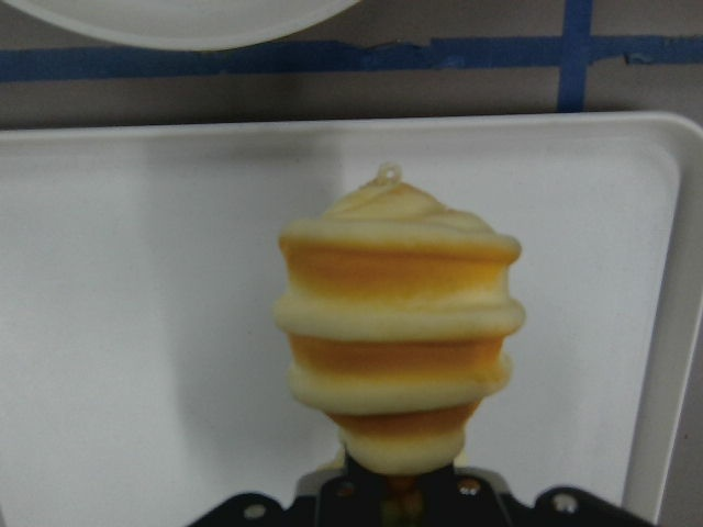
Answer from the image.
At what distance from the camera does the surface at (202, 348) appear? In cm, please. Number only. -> 20
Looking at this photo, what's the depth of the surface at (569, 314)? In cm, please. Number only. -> 21
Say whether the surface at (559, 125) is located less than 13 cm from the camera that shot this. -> no
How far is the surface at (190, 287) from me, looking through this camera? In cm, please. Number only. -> 19
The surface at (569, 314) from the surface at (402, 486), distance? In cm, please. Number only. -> 12
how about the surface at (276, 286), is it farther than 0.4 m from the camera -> no
